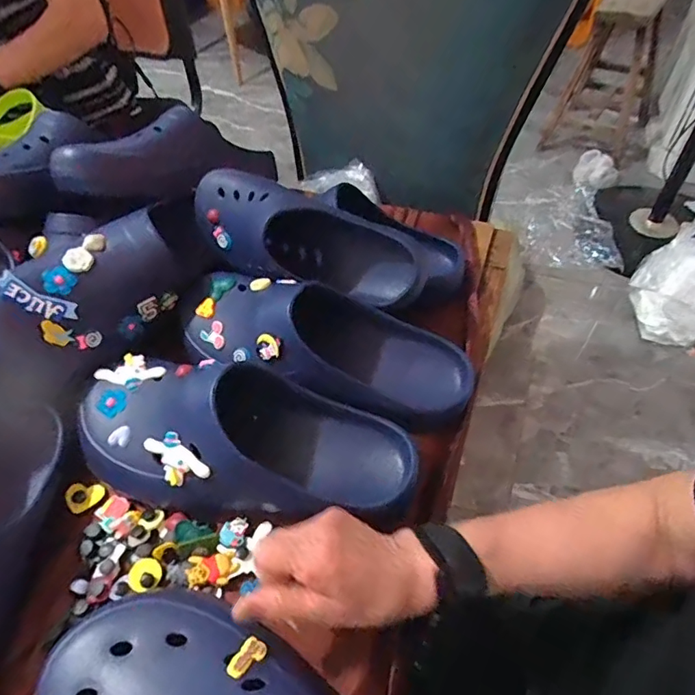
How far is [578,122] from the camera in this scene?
163.7 cm

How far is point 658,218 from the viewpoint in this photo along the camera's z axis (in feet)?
4.633

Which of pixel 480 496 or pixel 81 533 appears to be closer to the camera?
pixel 81 533

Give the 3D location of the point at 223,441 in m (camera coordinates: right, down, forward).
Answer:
(-0.093, 0.071, 0.383)

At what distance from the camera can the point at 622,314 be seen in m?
1.272

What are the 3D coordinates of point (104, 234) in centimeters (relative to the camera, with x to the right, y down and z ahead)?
(-22.7, -10.6, 47.5)

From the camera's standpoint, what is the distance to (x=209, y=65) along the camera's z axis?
6.855ft

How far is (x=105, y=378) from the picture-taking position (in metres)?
0.466

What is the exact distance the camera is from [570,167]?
1560 mm

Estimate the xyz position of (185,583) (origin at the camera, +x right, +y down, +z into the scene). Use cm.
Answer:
(-12.5, 18.2, 39.2)

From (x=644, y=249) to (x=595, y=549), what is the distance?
1253 millimetres

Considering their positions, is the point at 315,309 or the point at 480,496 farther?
the point at 480,496

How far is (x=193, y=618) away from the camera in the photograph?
1.139 feet

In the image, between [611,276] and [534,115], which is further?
[534,115]

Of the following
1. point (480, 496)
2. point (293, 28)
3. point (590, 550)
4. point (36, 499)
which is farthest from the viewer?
point (480, 496)

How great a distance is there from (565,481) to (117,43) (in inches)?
52.61

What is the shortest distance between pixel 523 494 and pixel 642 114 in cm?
133.3

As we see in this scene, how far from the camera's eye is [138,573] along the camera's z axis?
40.4 cm

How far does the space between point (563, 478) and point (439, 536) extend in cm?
77.9

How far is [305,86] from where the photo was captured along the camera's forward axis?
68.1 cm

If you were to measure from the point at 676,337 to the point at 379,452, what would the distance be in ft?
3.497

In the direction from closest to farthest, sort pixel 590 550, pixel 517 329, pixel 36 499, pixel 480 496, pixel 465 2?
1. pixel 590 550
2. pixel 36 499
3. pixel 465 2
4. pixel 480 496
5. pixel 517 329

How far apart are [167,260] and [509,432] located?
33.60 inches
